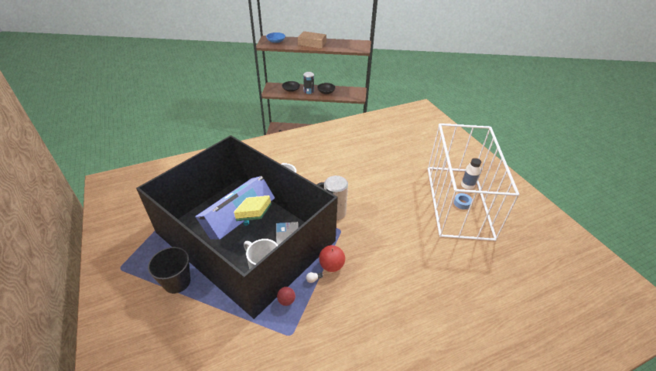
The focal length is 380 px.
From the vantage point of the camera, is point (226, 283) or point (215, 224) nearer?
point (226, 283)

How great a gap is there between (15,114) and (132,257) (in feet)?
1.56

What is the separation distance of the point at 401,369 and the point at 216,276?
45.8cm

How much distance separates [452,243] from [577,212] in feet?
4.90

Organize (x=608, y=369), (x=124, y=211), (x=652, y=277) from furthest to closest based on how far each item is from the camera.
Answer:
(x=652, y=277)
(x=124, y=211)
(x=608, y=369)

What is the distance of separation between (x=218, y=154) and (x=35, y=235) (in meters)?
0.48

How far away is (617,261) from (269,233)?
36.86 inches

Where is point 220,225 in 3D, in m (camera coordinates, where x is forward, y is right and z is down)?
(0.950, -0.269, 0.100)

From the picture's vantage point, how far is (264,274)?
813 millimetres

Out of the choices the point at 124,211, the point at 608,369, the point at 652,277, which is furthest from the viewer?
the point at 652,277

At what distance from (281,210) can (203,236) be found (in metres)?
0.23

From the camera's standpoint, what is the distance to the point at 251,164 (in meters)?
1.11

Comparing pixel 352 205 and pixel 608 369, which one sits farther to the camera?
pixel 352 205

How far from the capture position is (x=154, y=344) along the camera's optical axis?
2.692ft

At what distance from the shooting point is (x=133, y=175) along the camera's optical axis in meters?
1.22

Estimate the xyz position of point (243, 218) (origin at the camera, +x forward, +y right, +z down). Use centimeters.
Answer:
(90.5, -20.3, 7.9)

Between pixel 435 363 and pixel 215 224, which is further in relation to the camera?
pixel 215 224

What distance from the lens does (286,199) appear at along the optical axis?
3.557 ft

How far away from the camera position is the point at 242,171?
1171 mm

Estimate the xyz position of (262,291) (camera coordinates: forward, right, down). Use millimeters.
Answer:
(839, -145, 236)

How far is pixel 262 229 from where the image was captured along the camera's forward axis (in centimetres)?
106.0

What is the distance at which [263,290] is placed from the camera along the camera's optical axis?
2.752 feet

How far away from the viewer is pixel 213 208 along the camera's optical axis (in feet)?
3.12
